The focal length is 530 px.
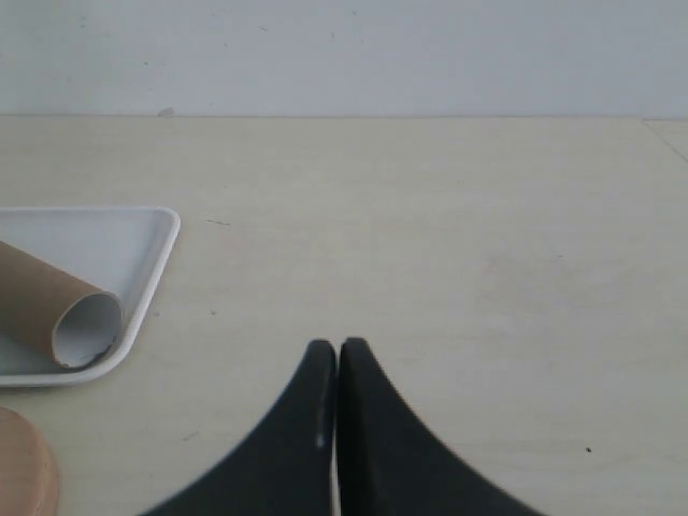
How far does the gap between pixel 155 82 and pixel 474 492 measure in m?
0.670

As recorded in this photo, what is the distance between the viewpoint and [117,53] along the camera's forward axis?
2.068 feet

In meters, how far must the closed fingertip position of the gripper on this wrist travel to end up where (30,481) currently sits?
0.218

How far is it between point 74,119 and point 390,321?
0.515 m

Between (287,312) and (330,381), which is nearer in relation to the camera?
(330,381)

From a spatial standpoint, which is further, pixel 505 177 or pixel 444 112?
pixel 444 112

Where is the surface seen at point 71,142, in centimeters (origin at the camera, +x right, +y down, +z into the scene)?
(-31.2, -10.7, 61.5)

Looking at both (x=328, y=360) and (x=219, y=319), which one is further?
(x=219, y=319)

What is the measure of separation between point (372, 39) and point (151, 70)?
0.876 feet

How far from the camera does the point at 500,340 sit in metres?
0.356

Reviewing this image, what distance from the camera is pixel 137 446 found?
0.295 m

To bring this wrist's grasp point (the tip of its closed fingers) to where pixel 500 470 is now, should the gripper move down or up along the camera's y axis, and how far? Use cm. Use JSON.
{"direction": "down", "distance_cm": 9.1}

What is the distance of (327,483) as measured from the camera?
0.068 m

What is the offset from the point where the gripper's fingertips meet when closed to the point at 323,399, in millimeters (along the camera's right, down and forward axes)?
(-3, -4, -31)

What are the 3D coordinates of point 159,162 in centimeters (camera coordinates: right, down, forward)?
(-19.7, -7.8, 57.2)

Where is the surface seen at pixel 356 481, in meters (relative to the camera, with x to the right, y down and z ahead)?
(0.002, 0.035, 0.076)

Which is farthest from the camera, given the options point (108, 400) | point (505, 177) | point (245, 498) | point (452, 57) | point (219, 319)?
point (452, 57)

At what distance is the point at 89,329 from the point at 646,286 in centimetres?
39.8

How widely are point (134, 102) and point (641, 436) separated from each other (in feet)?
2.061

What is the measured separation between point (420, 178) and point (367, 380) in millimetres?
455

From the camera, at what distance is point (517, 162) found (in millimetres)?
562

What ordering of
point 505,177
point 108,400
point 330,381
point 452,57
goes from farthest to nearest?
point 452,57, point 505,177, point 108,400, point 330,381

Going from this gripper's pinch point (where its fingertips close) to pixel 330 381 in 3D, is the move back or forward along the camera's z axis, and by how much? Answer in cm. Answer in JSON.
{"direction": "back", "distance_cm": 2.4}

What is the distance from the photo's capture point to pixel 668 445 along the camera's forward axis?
0.291 metres

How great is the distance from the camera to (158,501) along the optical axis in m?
0.269

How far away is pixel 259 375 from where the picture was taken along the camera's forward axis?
334 millimetres

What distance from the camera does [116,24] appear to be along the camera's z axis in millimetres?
610
